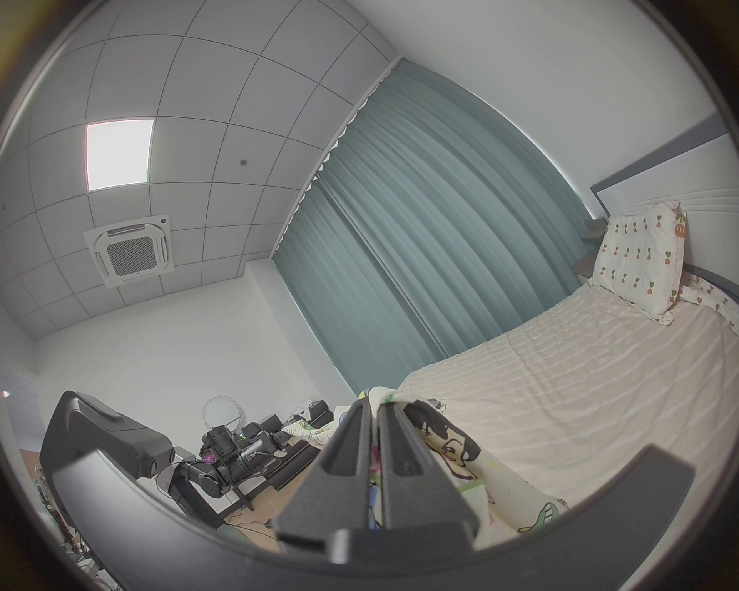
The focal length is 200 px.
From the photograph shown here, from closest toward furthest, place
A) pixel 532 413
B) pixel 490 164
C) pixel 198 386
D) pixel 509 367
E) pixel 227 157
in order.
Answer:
pixel 532 413
pixel 509 367
pixel 490 164
pixel 227 157
pixel 198 386

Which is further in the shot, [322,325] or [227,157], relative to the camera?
[322,325]

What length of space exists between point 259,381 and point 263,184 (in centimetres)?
251.0

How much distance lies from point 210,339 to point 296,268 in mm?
1616

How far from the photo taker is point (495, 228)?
52.36 inches

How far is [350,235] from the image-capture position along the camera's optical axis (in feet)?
6.965

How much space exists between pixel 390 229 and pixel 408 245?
242 mm

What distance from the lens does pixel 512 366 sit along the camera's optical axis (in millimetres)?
833

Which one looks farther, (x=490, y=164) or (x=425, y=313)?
(x=425, y=313)

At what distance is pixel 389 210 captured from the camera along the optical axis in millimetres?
1792

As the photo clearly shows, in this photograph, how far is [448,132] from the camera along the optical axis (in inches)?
50.77

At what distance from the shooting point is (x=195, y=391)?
1829 mm

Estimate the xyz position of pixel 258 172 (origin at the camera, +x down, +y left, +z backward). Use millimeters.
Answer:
(-1301, 1166, -1721)

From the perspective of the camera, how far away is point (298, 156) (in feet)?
6.080

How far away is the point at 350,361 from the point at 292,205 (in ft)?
7.531

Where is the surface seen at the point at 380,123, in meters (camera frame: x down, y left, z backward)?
(-1.700, -0.116, -1.580)

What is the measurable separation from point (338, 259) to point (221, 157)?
162.9 cm

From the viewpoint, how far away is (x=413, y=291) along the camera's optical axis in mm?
1863

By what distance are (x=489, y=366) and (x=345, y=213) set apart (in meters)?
1.956

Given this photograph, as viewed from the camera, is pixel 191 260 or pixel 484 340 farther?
pixel 191 260

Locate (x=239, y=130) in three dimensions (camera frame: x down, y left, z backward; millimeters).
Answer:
(-1431, 1122, -1203)

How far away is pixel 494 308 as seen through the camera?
1.472 m

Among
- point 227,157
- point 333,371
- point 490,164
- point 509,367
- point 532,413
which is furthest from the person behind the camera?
point 333,371
